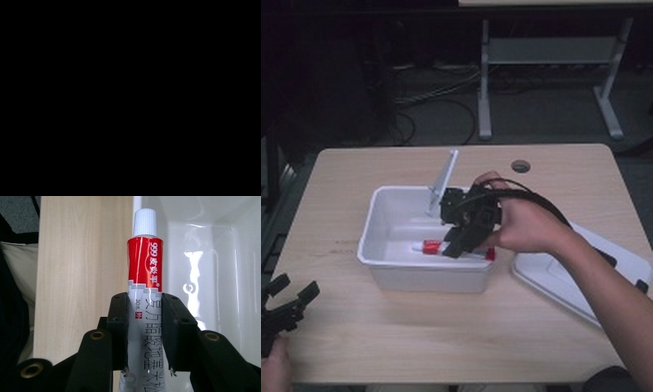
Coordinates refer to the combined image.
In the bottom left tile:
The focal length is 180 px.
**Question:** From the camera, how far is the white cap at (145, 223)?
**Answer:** 11.0cm.

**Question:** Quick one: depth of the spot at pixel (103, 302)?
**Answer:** 27.9cm.

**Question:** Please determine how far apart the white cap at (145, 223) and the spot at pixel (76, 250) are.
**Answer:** 20.7cm.

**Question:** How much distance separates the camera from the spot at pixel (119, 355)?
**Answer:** 7.9cm.

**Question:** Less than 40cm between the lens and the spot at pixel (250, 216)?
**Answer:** Yep.

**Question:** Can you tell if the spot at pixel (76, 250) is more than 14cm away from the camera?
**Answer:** Yep.

